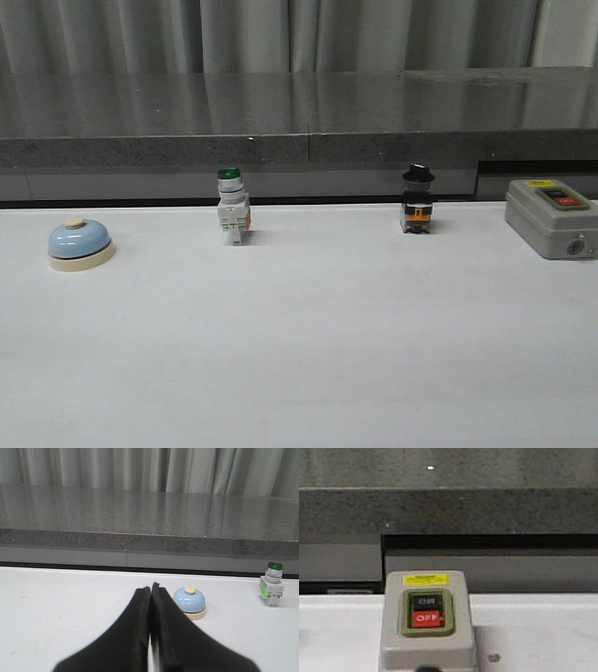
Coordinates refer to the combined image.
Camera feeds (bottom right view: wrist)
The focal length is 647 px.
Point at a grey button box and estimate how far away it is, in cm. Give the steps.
Pixel: (431, 647)
Edges: (381, 641), (476, 641)
Size in pixels = 476 - 381 = 95 px
Actual size ≈ 5.7 cm
Depth = focal length · actual size / size in pixels = 647 · 5.7 / 95 = 38.8 cm
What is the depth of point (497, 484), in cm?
50.3
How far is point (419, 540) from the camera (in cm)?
53.1
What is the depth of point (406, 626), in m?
0.400
